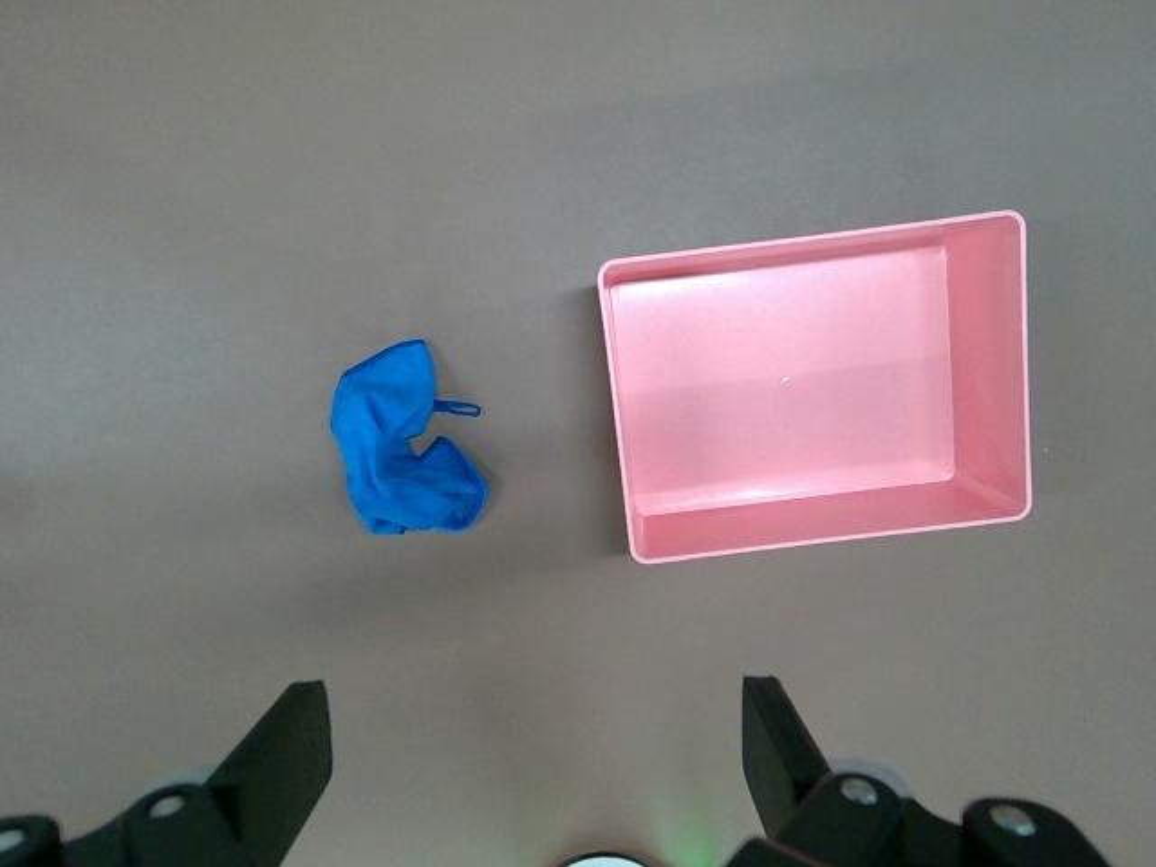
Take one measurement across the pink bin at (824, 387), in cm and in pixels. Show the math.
Physical size ≈ 33.1 cm
Edges: (615, 413), (1024, 364)
Size in the image = √((1024 - 615)² + (413 - 364)²) = 412 px
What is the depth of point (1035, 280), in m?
0.615
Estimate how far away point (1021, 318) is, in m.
0.527
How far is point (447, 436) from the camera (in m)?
0.652
